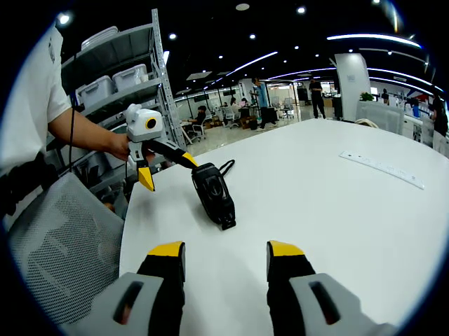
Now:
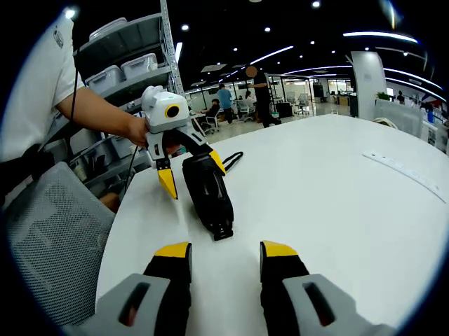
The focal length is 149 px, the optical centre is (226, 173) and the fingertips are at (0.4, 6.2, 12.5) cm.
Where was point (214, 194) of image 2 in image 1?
[220, 195]
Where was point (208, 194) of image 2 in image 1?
[217, 194]
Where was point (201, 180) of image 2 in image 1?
[210, 184]
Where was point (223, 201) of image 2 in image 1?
[225, 200]
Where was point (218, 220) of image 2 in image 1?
[225, 216]
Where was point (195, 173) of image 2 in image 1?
[204, 180]
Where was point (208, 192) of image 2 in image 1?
[216, 193]
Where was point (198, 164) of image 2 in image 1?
[205, 172]
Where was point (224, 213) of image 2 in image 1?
[229, 210]
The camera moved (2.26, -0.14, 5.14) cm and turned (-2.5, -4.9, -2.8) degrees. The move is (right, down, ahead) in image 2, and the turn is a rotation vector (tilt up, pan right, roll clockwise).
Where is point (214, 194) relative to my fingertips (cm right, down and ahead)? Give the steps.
In image 1: (220, 195)
Lens distortion: small
Without the rotation = (220, 195) rotated by (2.5, 4.9, 2.8) degrees = (232, 188)
Parallax in x = 232 − 214 = 18 px
Pixels from centre = 232 − 226 = 6 px
Depth = (focal length × move right − pixels from centre × move ahead) ÷ parallax = (149 × 2.26 − 6 × 5.14) ÷ 18 = (336.74 − 30.84) ÷ 18 = 305.9 ÷ 18 = 17.0 cm
Right of the camera = (x − centre x) × depth ÷ focal length = (214 − 226) × 17.0 ÷ 149 = -1.4 cm
Down from the camera = (y − centre y) × depth ÷ focal length = (194 − 173) × 17.0 ÷ 149 = 2.4 cm
Offset = (right, down, depth) − fingertips = (-1.4, 2.4, 17.0) − (0.4, 6.2, 12.5) = (-1.8, -3.8, 4.5) cm
Between the fingers? no
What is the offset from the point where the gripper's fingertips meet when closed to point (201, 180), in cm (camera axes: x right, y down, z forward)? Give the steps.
In image 1: (210, 184)
Lens distortion: small
Without the rotation = (210, 184) rotated by (2.5, 4.9, 2.8) degrees = (222, 177)
Parallax in x = 222 − 201 = 21 px
Pixels from centre = 222 − 226 = -4 px
Depth = (focal length × move right − pixels from centre × move ahead) ÷ parallax = (149 × 2.26 − (-4) × 5.14) ÷ 21 = (336.74 − (-20.56)) ÷ 21 = 357.3 ÷ 21 = 17.0 cm
Right of the camera = (x − centre x) × depth ÷ focal length = (201 − 226) × 17.0 ÷ 149 = -2.9 cm
Down from the camera = (y − centre y) × depth ÷ focal length = (180 − 173) × 17.0 ÷ 149 = 0.8 cm
Offset = (right, down, depth) − fingertips = (-2.9, 0.8, 17.0) − (0.4, 6.2, 12.5) = (-3.3, -5.4, 4.5) cm
Between the fingers? no
